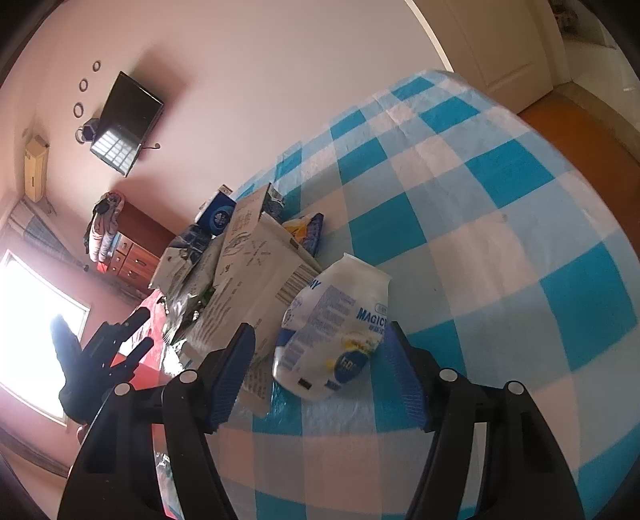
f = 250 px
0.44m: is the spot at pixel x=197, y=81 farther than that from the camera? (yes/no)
yes

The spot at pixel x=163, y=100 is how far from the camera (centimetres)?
roughly 99.4cm

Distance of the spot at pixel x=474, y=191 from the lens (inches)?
roughly 6.2in

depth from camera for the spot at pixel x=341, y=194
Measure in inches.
roughly 10.1in

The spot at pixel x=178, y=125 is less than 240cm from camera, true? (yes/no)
yes

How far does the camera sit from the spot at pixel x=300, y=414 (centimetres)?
roughly 16.3cm

